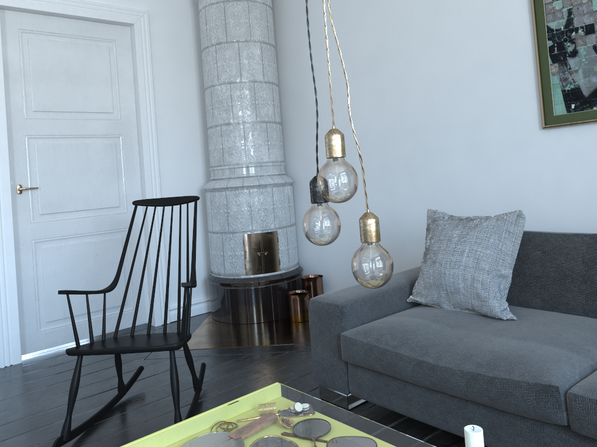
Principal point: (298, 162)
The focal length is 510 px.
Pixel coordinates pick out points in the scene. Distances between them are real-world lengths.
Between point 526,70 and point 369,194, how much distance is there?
1357mm

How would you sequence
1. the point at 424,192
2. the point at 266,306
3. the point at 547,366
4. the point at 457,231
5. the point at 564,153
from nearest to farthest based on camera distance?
the point at 547,366, the point at 457,231, the point at 564,153, the point at 424,192, the point at 266,306

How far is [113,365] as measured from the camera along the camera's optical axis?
10.3 feet

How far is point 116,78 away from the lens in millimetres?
3960

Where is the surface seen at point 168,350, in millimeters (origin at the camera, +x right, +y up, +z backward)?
(-553, -798, -2179)

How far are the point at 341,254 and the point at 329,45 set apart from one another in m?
1.60

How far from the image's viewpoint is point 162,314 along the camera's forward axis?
3.98 m

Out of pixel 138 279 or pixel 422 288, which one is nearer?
pixel 422 288

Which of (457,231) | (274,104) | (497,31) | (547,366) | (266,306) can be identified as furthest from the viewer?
(274,104)

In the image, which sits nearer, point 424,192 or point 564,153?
point 564,153

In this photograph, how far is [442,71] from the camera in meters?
3.17

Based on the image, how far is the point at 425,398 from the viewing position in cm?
196

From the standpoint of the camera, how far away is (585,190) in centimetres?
258

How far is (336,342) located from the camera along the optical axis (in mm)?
2310

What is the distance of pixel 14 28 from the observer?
3513mm

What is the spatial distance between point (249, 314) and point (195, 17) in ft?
8.20

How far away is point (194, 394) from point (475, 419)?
1.35 m

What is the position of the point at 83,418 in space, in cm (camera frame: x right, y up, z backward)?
(-102, -122, -244)

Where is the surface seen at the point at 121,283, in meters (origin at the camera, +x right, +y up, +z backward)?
(-1.33, -0.92, -3.87)

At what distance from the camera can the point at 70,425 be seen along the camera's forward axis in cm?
217

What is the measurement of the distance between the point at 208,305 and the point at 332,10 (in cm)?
257

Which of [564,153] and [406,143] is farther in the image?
[406,143]

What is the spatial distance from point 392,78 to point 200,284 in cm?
227
